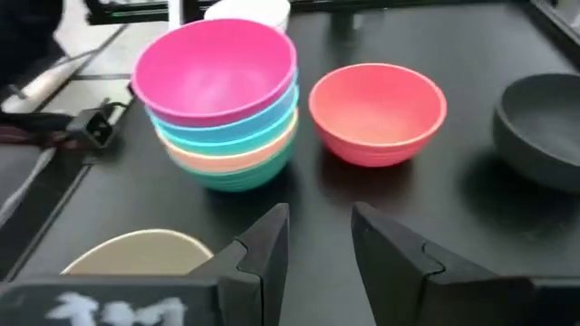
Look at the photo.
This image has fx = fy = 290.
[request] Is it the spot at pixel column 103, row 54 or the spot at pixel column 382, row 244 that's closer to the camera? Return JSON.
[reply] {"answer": "spot at pixel column 382, row 244"}
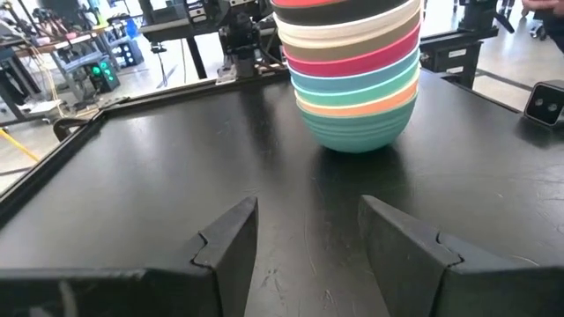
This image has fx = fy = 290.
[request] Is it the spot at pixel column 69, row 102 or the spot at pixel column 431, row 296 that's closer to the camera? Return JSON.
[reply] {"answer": "spot at pixel column 431, row 296"}
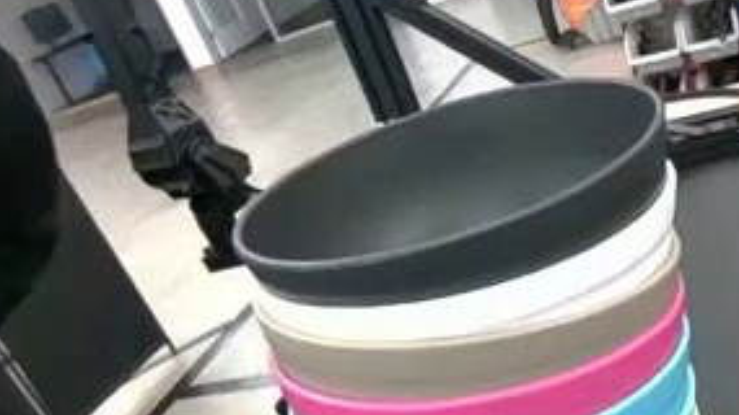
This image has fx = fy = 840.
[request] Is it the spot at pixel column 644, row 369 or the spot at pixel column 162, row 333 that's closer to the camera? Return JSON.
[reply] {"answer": "spot at pixel column 644, row 369"}
